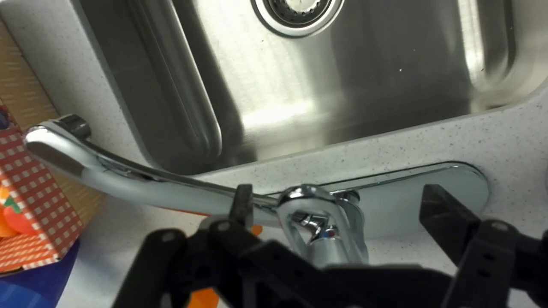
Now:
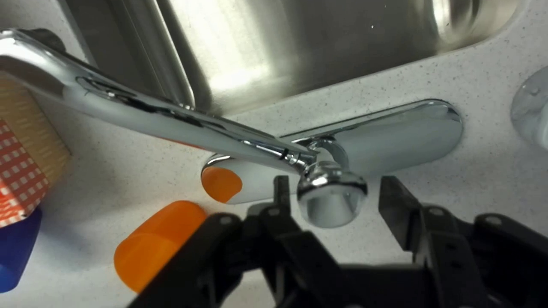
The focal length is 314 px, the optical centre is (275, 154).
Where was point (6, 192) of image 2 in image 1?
[43, 238]
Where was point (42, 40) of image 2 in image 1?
[69, 127]
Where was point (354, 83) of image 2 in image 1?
[371, 142]
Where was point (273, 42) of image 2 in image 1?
[299, 84]
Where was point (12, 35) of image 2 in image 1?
[45, 127]
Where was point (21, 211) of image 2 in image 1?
[55, 254]
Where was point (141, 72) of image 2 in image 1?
[173, 114]
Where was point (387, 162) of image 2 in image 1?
[406, 221]
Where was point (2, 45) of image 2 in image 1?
[37, 133]
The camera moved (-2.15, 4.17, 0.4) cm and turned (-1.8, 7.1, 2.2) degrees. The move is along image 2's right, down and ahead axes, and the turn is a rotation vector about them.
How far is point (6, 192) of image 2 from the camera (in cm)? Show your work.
Match in image 1: (43, 238)
Lens distortion: small
With the camera's turn undone = (43, 238) rotated by (1.8, -7.1, -2.2) degrees = (-17, 246)
Shift in y = 246 - 192 = 54 px
Pixels from centre = 246 - 154 = 92 px
Depth = (focal length × move down - pixels from centre × move ahead) / shift = (314 × 4.17 - 92 × 0.4) / 54 = (1309.38 - 36.8) / 54 = 1272.58 / 54 = 23.6 cm
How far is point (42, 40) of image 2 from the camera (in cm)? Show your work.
Match in image 1: (69, 127)
Lens distortion: small
With the camera's turn undone = (69, 127) rotated by (1.8, -7.1, -2.2) degrees = (6, 123)
Shift in y = 123 - 40 = 83 px
Pixels from centre = 123 - 154 = -31 px
Depth = (focal length × move down - pixels from centre × move ahead) / shift = (314 × 4.17 - (-31) × 0.4) / 83 = (1309.38 - (-12.4)) / 83 = 1321.78 / 83 = 15.9 cm
